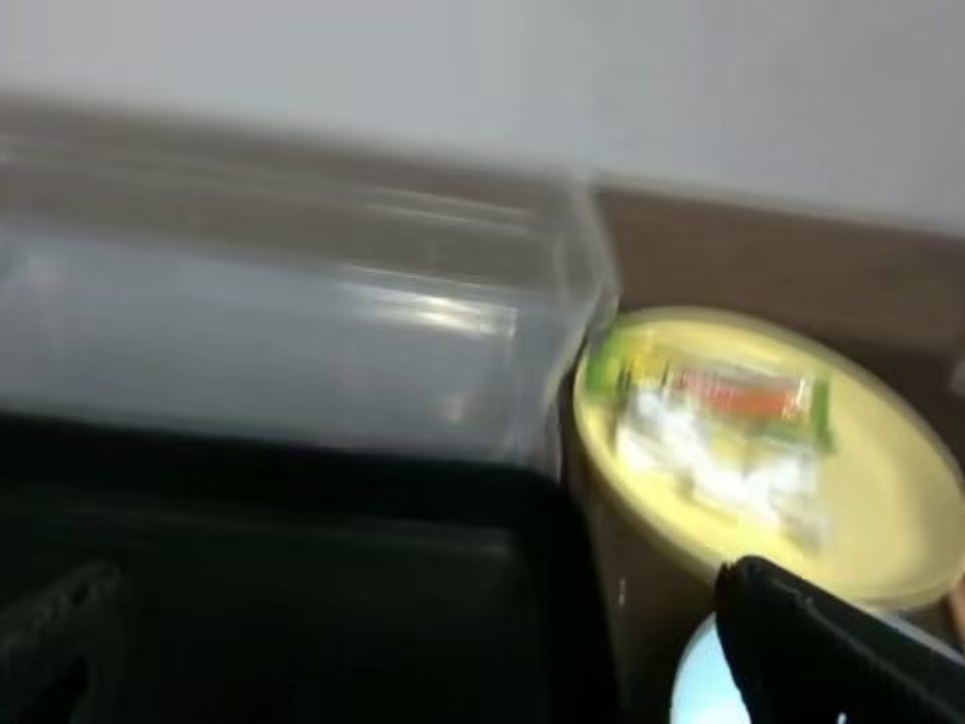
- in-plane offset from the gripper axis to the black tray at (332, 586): left: 0.03 m; down: 0.11 m
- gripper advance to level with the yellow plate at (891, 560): 0.15 m
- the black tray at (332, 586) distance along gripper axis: 0.12 m
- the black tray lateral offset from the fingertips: left: 0.03 m
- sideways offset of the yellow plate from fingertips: right: 0.21 m
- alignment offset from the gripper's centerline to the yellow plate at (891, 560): right: 0.21 m; down: 0.13 m
